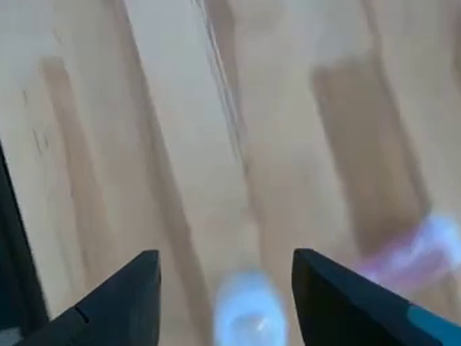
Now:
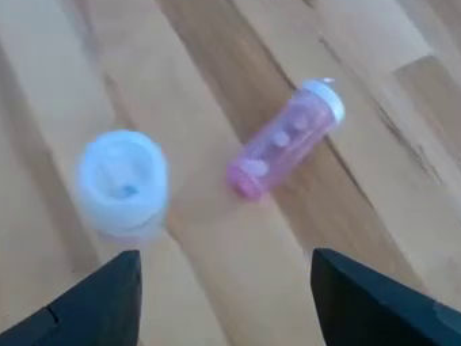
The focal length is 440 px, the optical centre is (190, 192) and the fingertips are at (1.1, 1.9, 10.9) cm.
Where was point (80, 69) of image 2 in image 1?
[223, 147]
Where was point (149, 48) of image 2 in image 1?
[289, 130]
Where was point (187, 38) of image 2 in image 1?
[330, 125]
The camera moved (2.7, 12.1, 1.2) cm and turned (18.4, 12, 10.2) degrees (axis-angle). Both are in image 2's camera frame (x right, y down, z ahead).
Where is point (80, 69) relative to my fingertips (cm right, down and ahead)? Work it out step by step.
Same point in image 1: (223, 147)
Lens distortion: small
Without the rotation = (223, 147) rotated by (-18.4, -12, -10.2) degrees = (134, 293)
Parallax in y = 293 - 69 = 224 px
Pixels from centre = 293 - 192 = 101 px
Depth = (focal length × move down - pixels from centre × move ahead) / parallax = (440 × 12.1 - 101 × 1.2) / 224 = (5324 - 121.2) / 224 = 5202.8 / 224 = 23.2 cm
Right of the camera = (x - centre x) × depth / focal length = (80 - 190) × 23.2 / 440 = -5.8 cm
Down from the camera = (y - centre y) × depth / focal length = (69 - 192) × 23.2 / 440 = -6.5 cm
Offset = (right, down, depth) - fingertips = (-5.8, -6.5, 23.2) - (1.1, 1.9, 10.9) = (-6.9, -8.4, 12.3) cm
Between the fingers? no
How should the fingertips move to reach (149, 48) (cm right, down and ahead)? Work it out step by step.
Same point in image 1: (289, 130)
Lens distortion: small
Without the rotation = (289, 130) rotated by (-18.4, -12, -10.2) degrees = (195, 264)
Parallax in y = 264 - 48 = 216 px
Pixels from centre = 264 - 192 = 72 px
Depth = (focal length × move down - pixels from centre × move ahead) / parallax = (440 × 12.1 - 72 × 1.2) / 216 = (5324 - 86.4) / 216 = 5237.6 / 216 = 24.2 cm
Right of the camera = (x - centre x) × depth / focal length = (149 - 190) × 24.2 / 440 = -2.3 cm
Down from the camera = (y - centre y) × depth / focal length = (48 - 192) × 24.2 / 440 = -7.9 cm
Offset = (right, down, depth) - fingertips = (-2.3, -7.9, 24.2) - (1.1, 1.9, 10.9) = (-3.4, -9.8, 13.3) cm
Between the fingers? no
